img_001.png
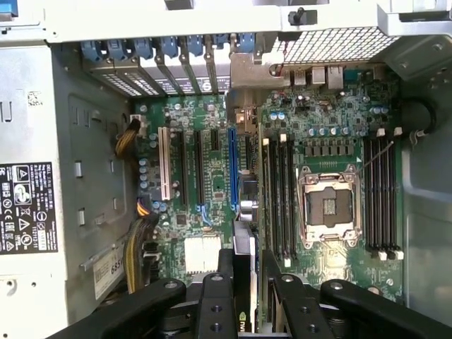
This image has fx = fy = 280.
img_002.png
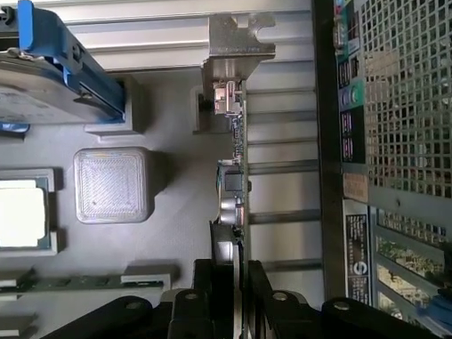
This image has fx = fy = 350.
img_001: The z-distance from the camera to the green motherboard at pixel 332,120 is thirty-three centimetres.
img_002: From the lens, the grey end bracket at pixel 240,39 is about fourteen centimetres away.
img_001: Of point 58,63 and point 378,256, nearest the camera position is point 58,63.
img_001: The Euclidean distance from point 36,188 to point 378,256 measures thirty-six centimetres.
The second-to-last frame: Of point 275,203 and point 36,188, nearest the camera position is point 36,188.
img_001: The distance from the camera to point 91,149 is twenty-four centimetres.
